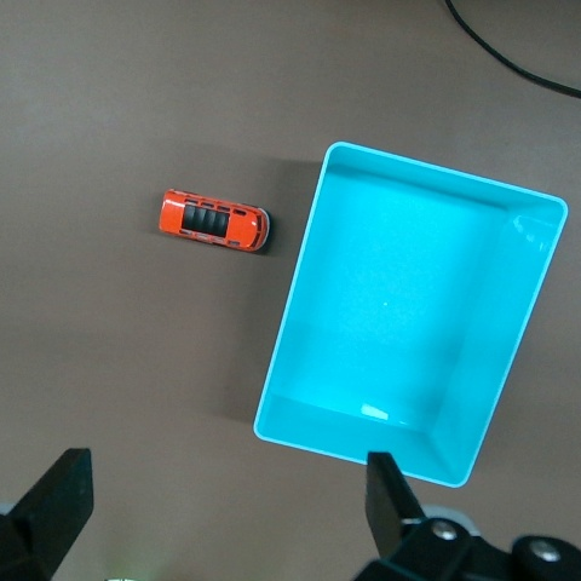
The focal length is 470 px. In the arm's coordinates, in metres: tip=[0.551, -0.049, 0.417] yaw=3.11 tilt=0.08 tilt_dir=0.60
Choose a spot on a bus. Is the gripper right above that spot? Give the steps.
Bus: at (213, 222)
Going straight down, the gripper lands at: (273, 285)
Error right in the image ≈ -0.064 m
Error up in the image ≈ 0.079 m
Image right, in the arm's axes = (cos(yaw), sin(yaw)) = (cos(3.11), sin(3.11)) = (-1.000, 0.032)
Image up, in the arm's axes = (-sin(yaw), cos(yaw)) = (-0.032, -1.000)
Move = error right * image right + error up * image up = -0.064 * (-1.000, 0.032) + 0.079 * (-0.032, -1.000) = (0.061, -0.081) m
New position = tip + move = (0.551, -0.049) + (0.061, -0.081) = (0.612, -0.130) m
Distance to move = sqrt(0.061^2 + (-0.081)^2) = 0.101 m
Lined up (within 0.02 m)? 0.101 >= 0.02, so no
